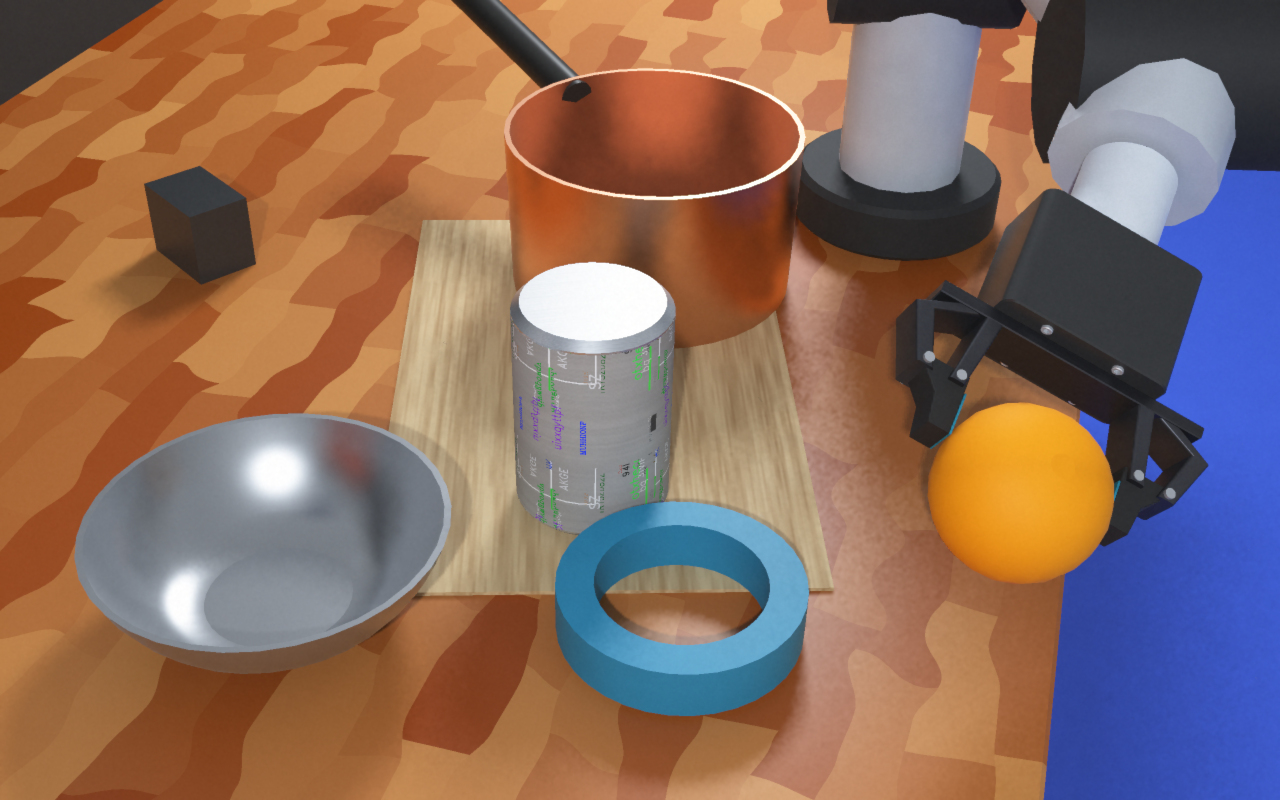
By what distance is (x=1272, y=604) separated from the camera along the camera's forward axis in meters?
1.886

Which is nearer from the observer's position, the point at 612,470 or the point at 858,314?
the point at 612,470

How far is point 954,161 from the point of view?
0.928 meters

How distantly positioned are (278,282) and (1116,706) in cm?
122.0

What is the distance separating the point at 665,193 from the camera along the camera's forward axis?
96.1cm

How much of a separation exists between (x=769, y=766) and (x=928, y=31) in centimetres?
46.1

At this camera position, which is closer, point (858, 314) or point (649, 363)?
point (649, 363)

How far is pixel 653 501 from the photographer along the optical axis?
0.707m

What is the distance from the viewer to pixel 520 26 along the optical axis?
0.939 m

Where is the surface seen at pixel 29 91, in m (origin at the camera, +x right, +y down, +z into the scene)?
(-0.449, -0.227, 1.103)

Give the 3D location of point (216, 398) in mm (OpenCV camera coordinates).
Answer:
(-224, -1, 794)

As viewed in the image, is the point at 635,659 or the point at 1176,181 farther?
the point at 1176,181

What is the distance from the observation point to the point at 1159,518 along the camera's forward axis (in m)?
2.019

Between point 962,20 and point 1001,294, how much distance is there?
305mm

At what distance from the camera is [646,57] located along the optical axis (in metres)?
1.178

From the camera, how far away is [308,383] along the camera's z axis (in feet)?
2.647

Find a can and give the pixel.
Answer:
[591, 392]

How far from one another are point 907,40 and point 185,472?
0.473 metres
